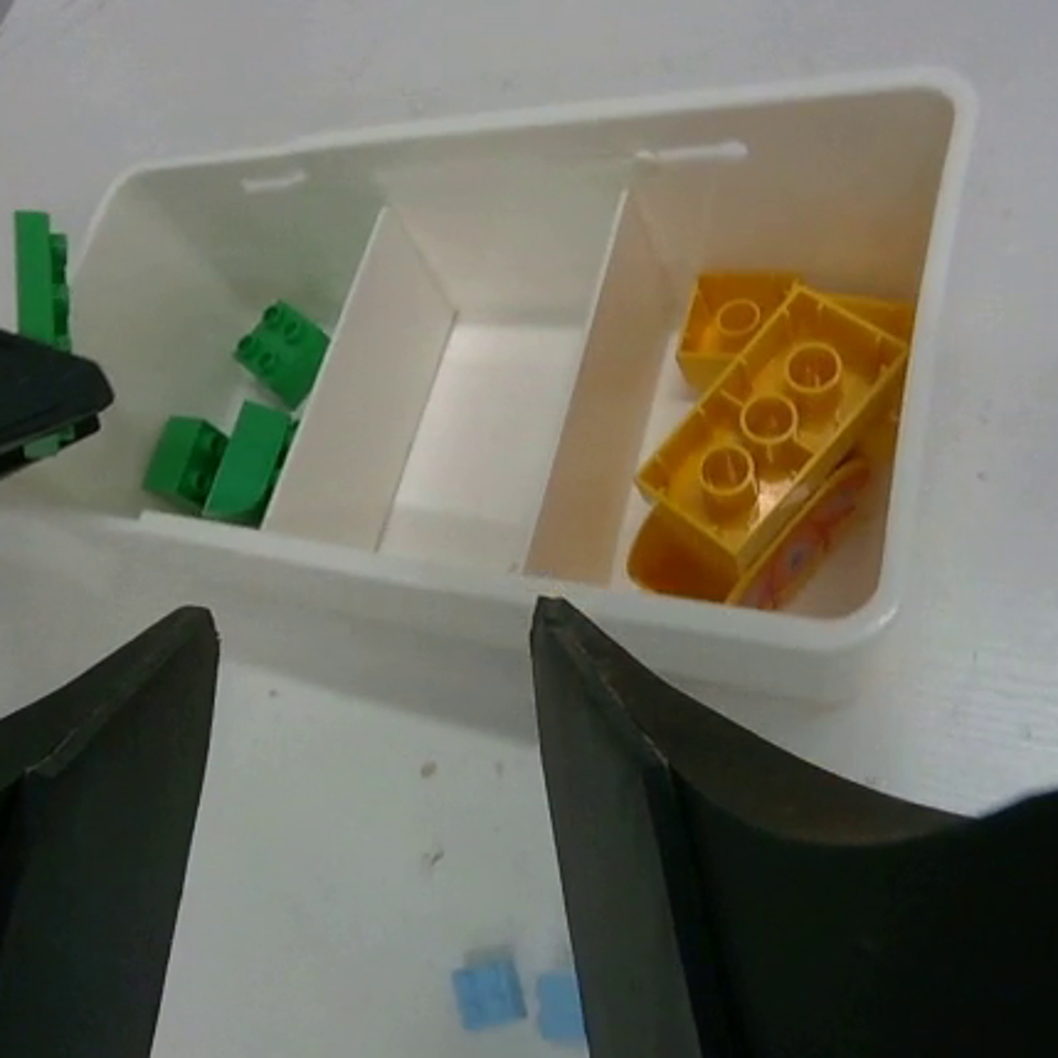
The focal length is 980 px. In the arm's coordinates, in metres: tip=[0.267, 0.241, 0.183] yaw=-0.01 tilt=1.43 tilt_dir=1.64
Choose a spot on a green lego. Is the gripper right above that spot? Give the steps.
Green lego: at (284, 348)
Going straight down, the gripper lands at: (662, 827)
Error right in the picture ≈ -0.118 m
Error up in the picture ≈ 0.192 m
Picture right, in the arm's axes = (cos(yaw), sin(yaw)) = (cos(-0.01), sin(-0.01)) = (1.000, -0.010)
Picture up, in the arm's axes = (-sin(yaw), cos(yaw)) = (0.010, 1.000)
Move = error right × picture right + error up × picture up = -0.118 × (1.000, -0.010) + 0.192 × (0.010, 1.000) = (-0.116, 0.193) m
New position = tip + move = (0.267, 0.241) + (-0.116, 0.193) = (0.151, 0.434) m
Length of the move = √((-0.116)² + 0.193²) = 0.225 m
Lined up (within 0.02 m)? 0.225 ≥ 0.02, so no
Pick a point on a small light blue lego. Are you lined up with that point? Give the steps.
Small light blue lego: at (487, 985)
Going straight down, the gripper lands at: (662, 827)
Error right in the picture ≈ -0.054 m
Error up in the picture ≈ -0.039 m
Picture right, in the arm's axes = (cos(yaw), sin(yaw)) = (cos(-0.01), sin(-0.01)) = (1.000, -0.010)
Picture up, in the arm's axes = (-sin(yaw), cos(yaw)) = (0.010, 1.000)
Move = error right × picture right + error up × picture up = -0.054 × (1.000, -0.010) + (-0.039) × (0.010, 1.000) = (-0.054, -0.038) m
New position = tip + move = (0.267, 0.241) + (-0.054, -0.038) = (0.213, 0.203) m
Length of the move = √((-0.054)² + (-0.038)²) = 0.066 m
Lined up (within 0.02 m)? 0.066 ≥ 0.02, so no
